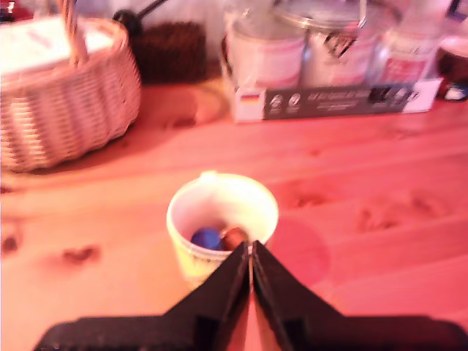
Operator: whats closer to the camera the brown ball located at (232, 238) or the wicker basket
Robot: the brown ball
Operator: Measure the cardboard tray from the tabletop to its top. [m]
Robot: ~0.050 m
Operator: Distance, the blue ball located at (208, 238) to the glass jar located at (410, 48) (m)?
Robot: ~0.388 m
